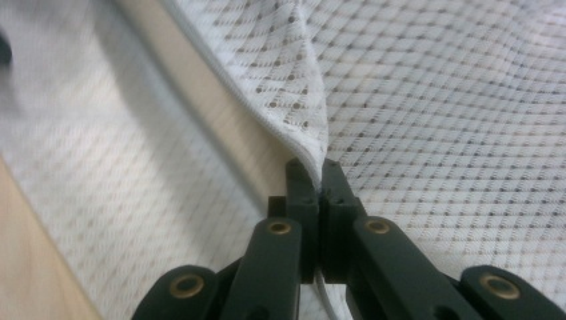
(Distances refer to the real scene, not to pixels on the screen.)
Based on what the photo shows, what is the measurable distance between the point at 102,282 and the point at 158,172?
54 millimetres

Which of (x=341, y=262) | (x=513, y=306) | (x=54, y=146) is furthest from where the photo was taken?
(x=54, y=146)

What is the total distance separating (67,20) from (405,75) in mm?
177

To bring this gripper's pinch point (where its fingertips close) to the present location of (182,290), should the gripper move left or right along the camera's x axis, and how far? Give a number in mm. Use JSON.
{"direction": "left", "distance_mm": 28}

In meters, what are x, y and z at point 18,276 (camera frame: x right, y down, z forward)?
(-0.110, 0.049, 0.120)

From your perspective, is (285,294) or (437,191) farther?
(437,191)

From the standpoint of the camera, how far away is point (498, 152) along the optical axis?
6.53 inches

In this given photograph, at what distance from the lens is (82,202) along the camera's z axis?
5.27 inches

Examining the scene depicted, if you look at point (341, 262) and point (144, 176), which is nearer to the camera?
point (341, 262)

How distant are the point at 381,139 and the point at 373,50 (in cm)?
4.6

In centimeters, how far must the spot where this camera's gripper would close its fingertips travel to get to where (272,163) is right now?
4.0

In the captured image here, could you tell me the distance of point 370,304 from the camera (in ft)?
0.20

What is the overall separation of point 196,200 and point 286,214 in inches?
3.14

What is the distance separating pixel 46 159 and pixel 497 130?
23.7 cm

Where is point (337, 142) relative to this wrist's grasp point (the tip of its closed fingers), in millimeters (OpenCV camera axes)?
(20, -16, 39)

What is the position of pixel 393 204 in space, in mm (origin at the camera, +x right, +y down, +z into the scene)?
(60, 24, 157)

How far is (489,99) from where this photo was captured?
0.17 metres

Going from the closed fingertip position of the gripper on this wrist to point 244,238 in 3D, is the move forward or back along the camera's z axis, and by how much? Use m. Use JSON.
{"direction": "forward", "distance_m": 0.039}

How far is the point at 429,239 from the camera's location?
0.499 ft

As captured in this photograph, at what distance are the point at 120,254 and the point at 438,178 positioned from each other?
0.552 ft

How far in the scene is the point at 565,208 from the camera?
160mm

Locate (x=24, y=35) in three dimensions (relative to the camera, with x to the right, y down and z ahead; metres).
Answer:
(-0.127, -0.062, 0.143)

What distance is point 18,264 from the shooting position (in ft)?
0.40

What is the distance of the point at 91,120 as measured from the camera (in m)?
0.14

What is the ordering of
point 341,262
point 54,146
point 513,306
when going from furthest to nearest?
point 54,146, point 341,262, point 513,306

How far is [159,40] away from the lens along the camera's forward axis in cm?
16.2

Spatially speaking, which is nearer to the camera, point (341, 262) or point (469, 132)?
point (341, 262)
